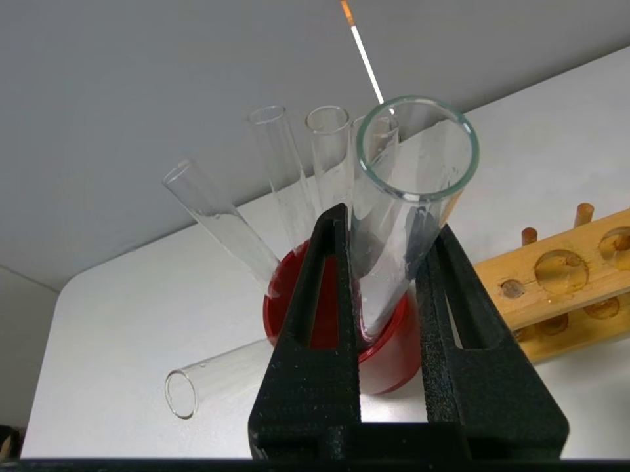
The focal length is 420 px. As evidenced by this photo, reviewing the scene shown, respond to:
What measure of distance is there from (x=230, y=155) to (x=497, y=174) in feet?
0.74

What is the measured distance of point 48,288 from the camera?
49.3 centimetres

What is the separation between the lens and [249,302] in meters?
0.36

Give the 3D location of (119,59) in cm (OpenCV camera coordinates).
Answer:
(-13.4, -12.1, 29.8)

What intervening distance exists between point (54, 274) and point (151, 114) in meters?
0.25

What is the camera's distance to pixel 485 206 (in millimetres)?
315

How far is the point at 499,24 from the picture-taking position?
1.029 feet

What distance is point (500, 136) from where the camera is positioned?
0.34 metres

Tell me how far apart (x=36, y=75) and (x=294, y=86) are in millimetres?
177

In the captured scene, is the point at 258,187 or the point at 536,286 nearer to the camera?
the point at 536,286

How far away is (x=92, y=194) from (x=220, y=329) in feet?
0.56

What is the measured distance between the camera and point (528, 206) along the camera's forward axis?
0.30 metres

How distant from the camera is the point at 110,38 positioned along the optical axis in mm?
286

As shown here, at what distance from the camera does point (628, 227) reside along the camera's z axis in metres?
0.18

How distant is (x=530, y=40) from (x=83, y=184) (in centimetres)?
39.6

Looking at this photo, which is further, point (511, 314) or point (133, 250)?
point (133, 250)

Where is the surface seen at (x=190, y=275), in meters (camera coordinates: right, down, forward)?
(-0.117, 0.037, 0.408)

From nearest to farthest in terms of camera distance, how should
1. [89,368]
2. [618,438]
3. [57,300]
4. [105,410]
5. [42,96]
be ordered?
[618,438]
[42,96]
[105,410]
[89,368]
[57,300]

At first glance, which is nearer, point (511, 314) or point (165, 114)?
point (511, 314)

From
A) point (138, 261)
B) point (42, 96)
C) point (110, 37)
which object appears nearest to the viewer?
point (110, 37)

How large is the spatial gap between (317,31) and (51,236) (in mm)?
323

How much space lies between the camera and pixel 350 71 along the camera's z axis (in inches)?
13.01

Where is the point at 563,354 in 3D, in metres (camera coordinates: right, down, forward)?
(0.149, 0.072, 0.244)
